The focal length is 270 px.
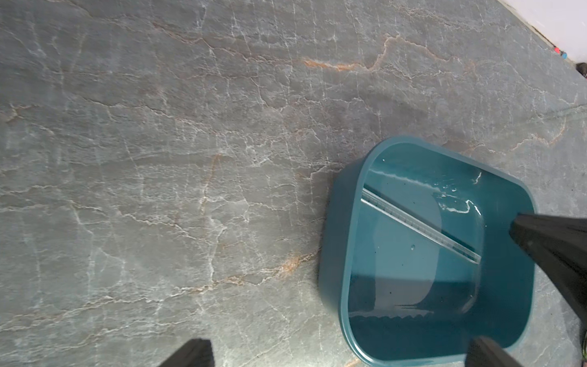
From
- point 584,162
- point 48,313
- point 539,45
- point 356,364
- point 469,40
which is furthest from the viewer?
point 584,162

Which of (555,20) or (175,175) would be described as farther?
(555,20)

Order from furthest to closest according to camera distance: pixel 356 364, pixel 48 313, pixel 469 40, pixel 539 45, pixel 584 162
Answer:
pixel 584 162 → pixel 539 45 → pixel 469 40 → pixel 356 364 → pixel 48 313

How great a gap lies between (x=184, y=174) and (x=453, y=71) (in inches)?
12.55

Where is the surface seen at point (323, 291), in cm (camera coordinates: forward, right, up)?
(22.0, 2.5, -8.3)

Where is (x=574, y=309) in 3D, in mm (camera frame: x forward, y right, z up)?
(135, 165, -69)

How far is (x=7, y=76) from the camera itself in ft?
0.613

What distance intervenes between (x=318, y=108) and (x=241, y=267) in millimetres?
144

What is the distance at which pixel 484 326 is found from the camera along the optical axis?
264 millimetres

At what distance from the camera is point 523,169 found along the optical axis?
0.364 m

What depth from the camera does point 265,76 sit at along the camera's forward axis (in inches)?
9.35

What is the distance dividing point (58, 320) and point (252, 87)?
0.192m

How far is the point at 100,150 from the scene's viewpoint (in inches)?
7.79

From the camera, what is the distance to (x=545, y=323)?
0.371 metres

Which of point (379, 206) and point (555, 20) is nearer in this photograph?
point (379, 206)

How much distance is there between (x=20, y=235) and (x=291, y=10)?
239mm

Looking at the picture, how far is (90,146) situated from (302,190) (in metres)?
0.145

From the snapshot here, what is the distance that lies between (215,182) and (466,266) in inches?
11.69

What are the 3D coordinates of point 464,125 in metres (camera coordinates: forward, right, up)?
(0.323, 0.217, 0.068)

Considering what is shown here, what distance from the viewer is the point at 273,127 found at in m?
0.236

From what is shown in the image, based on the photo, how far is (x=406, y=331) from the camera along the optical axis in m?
0.237

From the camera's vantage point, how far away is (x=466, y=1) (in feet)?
1.095

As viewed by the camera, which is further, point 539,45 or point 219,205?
point 539,45
